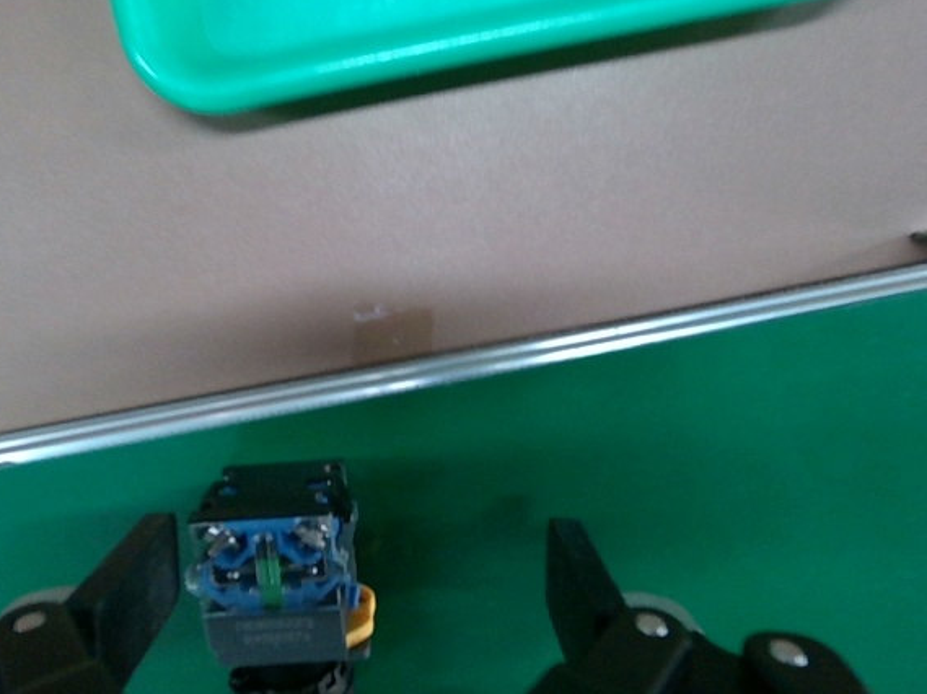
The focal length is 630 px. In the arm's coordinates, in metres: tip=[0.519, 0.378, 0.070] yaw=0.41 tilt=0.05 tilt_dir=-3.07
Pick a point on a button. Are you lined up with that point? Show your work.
Button: pixel (276, 588)
Spot straight below the gripper: (368, 535)
Error right in the picture ≈ -0.017 m
Error up in the picture ≈ 0.000 m
Picture right, in the arm's axes = (cos(yaw), sin(yaw)) = (cos(0.41), sin(0.41)) = (0.917, 0.399)
Picture up, in the arm's axes = (-sin(yaw), cos(yaw)) = (-0.399, 0.917)
Move = error right × picture right + error up × picture up = -0.017 × (0.917, 0.399) + 0.000 × (-0.399, 0.917) = (-0.016, -0.007) m
New position = tip + move = (0.519, 0.378) + (-0.016, -0.007) = (0.503, 0.371) m
Length of the move = √((-0.016)² + (-0.007)²) = 0.017 m
Lined up (within 0.02 m)? 0.017 < 0.02, so yes
